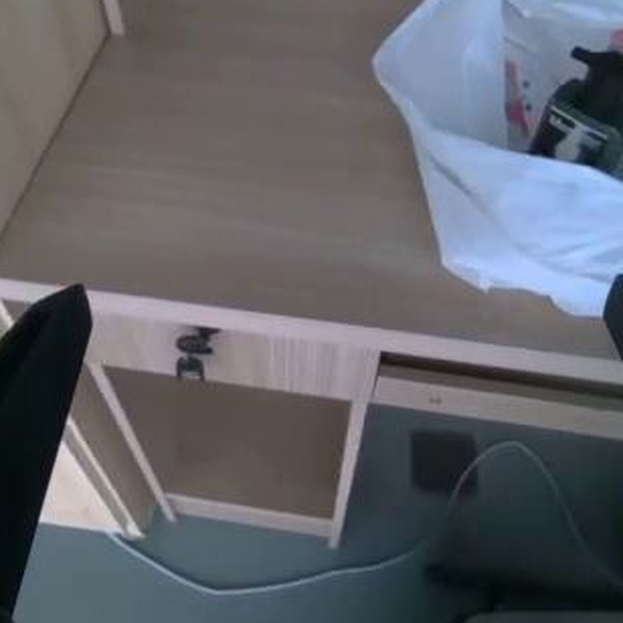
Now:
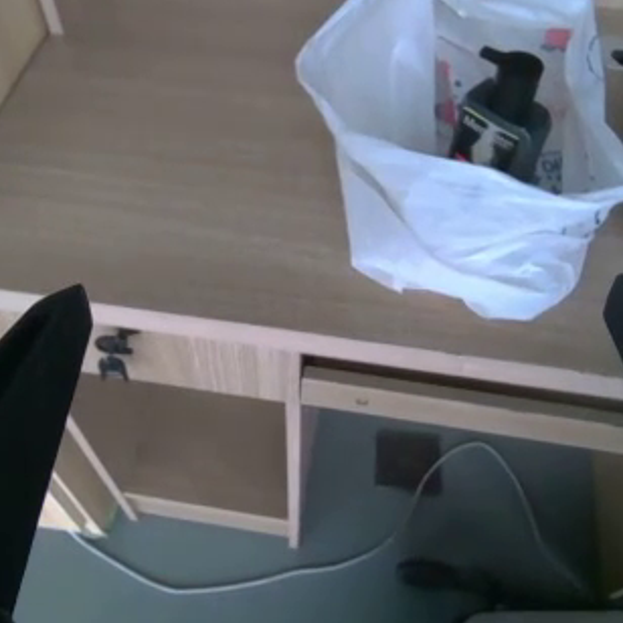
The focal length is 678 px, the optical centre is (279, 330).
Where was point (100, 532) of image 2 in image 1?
[138, 534]
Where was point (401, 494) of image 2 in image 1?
[439, 493]
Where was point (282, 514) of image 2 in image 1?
[326, 514]
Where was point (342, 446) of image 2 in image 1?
[378, 445]
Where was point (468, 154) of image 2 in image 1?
[552, 153]
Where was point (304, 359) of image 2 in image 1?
[383, 357]
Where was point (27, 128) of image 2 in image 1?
[97, 128]
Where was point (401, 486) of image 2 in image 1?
[440, 485]
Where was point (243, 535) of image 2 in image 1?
[283, 535]
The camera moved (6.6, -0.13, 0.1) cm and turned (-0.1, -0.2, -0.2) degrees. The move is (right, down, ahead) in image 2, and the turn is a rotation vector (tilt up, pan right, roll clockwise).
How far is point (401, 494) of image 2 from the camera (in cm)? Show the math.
Match in image 1: (439, 493)
Lens distortion: small
Without the rotation = (439, 493) rotated by (0.1, 0.2, 0.2) degrees = (441, 492)
Disparity in x = 441 - 401 = 40 px
Pixels from centre = 441 - 279 = 162 px
Depth = (focal length * move right - pixels from centre * move ahead) / disparity = (678 * 6.6 - 162 * 0.1) / 40 = (4474.8 - 16.2) / 40 = 4458.6 / 40 = 111.5 cm
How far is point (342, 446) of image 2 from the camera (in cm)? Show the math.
Match in image 1: (378, 445)
Lens distortion: small
Without the rotation = (378, 445) rotated by (0.1, 0.2, 0.2) degrees = (380, 444)
Disparity in x = 380 - 342 = 38 px
Pixels from centre = 380 - 279 = 101 px
Depth = (focal length * move right - pixels from centre * move ahead) / disparity = (678 * 6.6 - 101 * 0.1) / 38 = (4474.8 - 10.1) / 38 = 4464.7 / 38 = 117.5 cm
